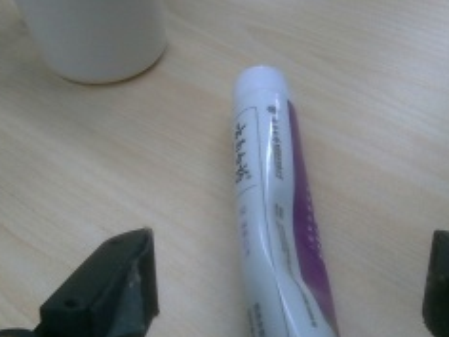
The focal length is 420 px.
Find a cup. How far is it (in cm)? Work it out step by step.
Position in the image: (97, 35)
Edge pixels: (35, 40), (164, 40)
Apparent size = 164 − 35 = 129 px
True size ≈ 6.6 cm
Distance = focal length × true size / apparent size = 420 × 6.6 / 129 = 21.5 cm
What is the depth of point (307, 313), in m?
0.115
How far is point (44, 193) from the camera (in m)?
0.181
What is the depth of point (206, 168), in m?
0.190
